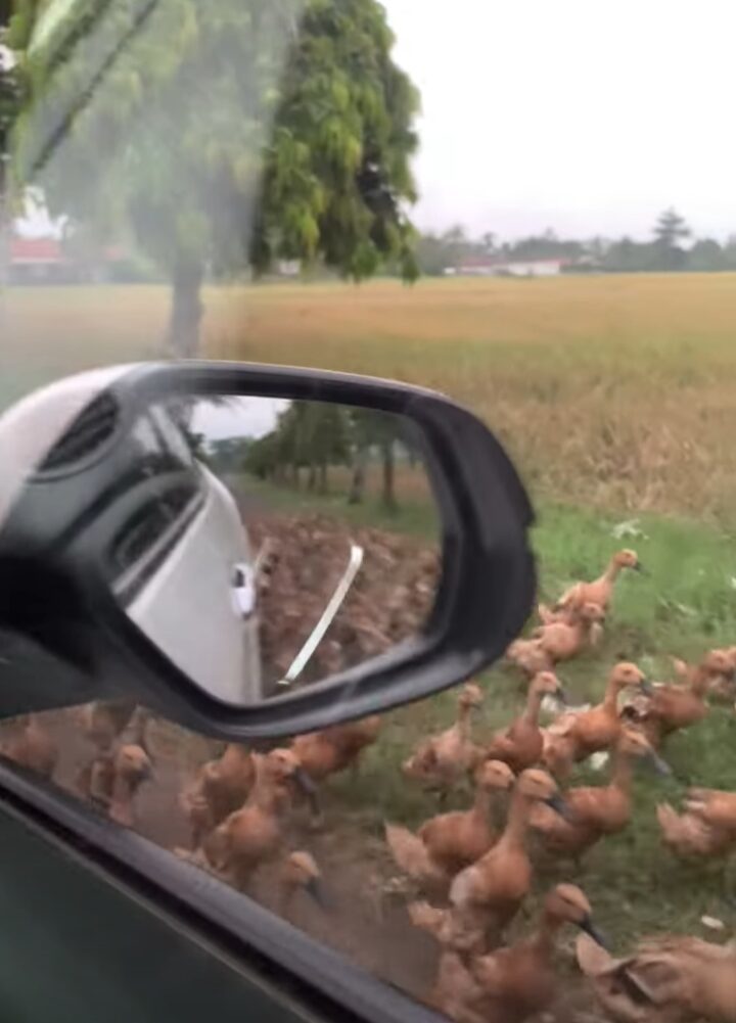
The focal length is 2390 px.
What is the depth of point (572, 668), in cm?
114.0
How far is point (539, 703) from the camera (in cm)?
114.5
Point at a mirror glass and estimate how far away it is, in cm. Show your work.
Position in the image: (275, 541)
Endpoints: (112, 538), (439, 541)
Span in pixels = √((439 - 112)² + (541 - 538)²) = 327 px
Actual span ≈ 17.0 cm
Depth = focal length × actual span / span in pixels = 2390 × 17.0 / 327 = 124.3 cm
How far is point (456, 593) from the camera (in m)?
1.160
